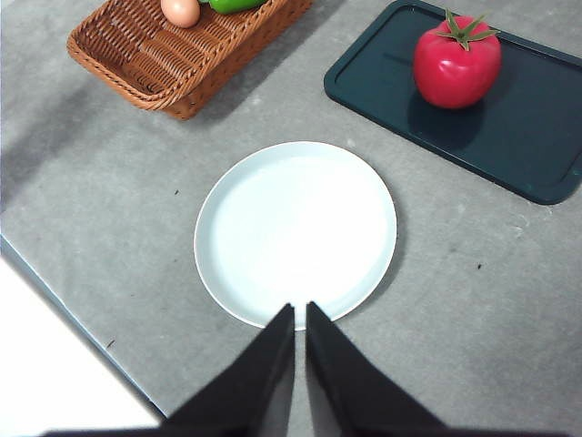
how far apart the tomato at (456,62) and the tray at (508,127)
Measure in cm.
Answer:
8.8 cm
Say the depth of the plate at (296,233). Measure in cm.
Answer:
38.4 cm
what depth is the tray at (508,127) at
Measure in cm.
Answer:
39.2 cm
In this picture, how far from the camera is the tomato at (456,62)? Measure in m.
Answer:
0.356 m
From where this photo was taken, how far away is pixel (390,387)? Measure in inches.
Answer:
3.0 in
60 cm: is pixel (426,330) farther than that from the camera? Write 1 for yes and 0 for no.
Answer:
0
